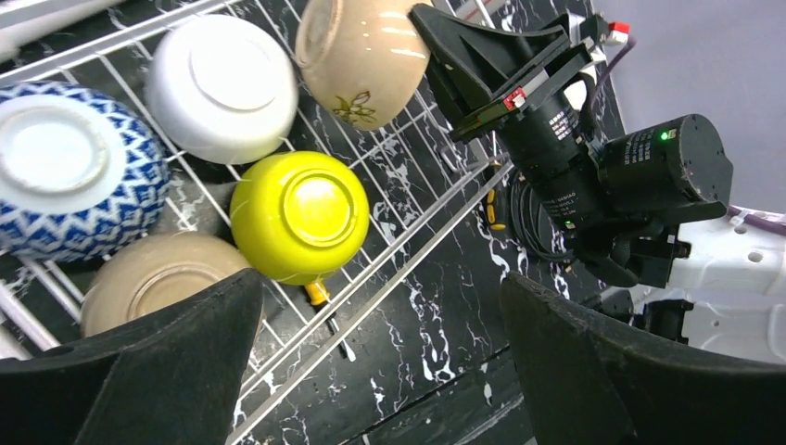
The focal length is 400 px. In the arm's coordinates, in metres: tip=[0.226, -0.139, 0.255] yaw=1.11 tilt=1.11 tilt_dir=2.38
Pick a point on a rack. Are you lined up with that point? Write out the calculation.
Rack: at (72, 282)
Where the gripper would land if lowered straight down: (241, 281)
Error right in the image ≈ -0.120 m
Error up in the image ≈ -0.001 m
Image right, in the arm's axes = (cos(yaw), sin(yaw)) = (cos(1.11), sin(1.11)) = (0.445, 0.896)
Image up, in the arm's axes = (-sin(yaw), cos(yaw)) = (-0.896, 0.445)
Move = error right * image right + error up * image up = -0.120 * (0.445, 0.896) + (-0.001) * (-0.896, 0.445) = (-0.053, -0.108) m
New position = tip + move = (0.226, -0.139) + (-0.053, -0.108) = (0.173, -0.247) m
Distance to move = sqrt((-0.053)^2 + (-0.108)^2) = 0.120 m
Lined up (within 0.02 m)? 0.120 >= 0.02, so no
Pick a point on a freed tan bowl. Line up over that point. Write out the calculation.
Freed tan bowl: at (361, 51)
Where the gripper would land if lowered straight down: (241, 281)
Error right in the image ≈ 0.035 m
Error up in the image ≈ 0.146 m
Image right, in the arm's axes = (cos(yaw), sin(yaw)) = (cos(1.11), sin(1.11)) = (0.445, 0.896)
Image up, in the arm's axes = (-sin(yaw), cos(yaw)) = (-0.896, 0.445)
Move = error right * image right + error up * image up = 0.035 * (0.445, 0.896) + 0.146 * (-0.896, 0.445) = (-0.115, 0.096) m
New position = tip + move = (0.226, -0.139) + (-0.115, 0.096) = (0.111, -0.043) m
Distance to move = sqrt((-0.115)^2 + 0.096^2) = 0.150 m
Lined up to begin with (within 0.02 m)? 0.150 >= 0.02, so no
